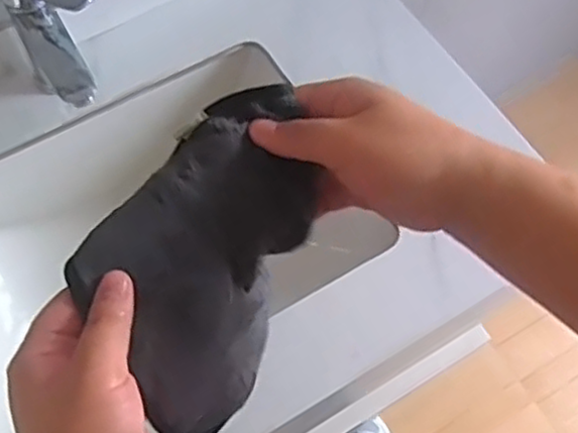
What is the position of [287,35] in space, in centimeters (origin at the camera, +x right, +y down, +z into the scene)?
(-0.1, -20.2, 79.0)

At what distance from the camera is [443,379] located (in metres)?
1.382

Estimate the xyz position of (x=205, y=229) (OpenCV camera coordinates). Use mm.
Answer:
(-45, 7, 378)

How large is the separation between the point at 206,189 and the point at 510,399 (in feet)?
3.677

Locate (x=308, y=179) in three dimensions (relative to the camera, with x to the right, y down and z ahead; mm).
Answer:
(11, -21, 398)

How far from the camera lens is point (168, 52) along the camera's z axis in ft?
2.631

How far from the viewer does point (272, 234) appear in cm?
39.9

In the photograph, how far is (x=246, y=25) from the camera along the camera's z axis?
0.795m

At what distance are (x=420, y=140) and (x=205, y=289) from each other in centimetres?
13.7

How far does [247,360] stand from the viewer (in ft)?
1.351

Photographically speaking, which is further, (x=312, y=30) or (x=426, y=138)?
(x=312, y=30)

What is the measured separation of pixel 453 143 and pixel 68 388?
22.1 centimetres

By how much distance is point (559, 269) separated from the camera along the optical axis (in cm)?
37.3

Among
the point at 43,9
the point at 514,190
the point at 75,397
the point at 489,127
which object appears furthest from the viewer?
the point at 489,127

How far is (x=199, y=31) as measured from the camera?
2.620 feet

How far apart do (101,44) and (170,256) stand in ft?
1.644

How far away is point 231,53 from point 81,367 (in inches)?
20.39

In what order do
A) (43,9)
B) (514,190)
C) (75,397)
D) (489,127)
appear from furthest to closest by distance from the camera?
1. (489,127)
2. (43,9)
3. (514,190)
4. (75,397)

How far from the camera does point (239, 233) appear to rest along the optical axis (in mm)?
387

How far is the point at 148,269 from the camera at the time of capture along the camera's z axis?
14.35 inches

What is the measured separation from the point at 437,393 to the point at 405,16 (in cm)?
83.2

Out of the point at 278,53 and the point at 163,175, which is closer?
the point at 163,175

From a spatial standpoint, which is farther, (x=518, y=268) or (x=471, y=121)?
(x=471, y=121)
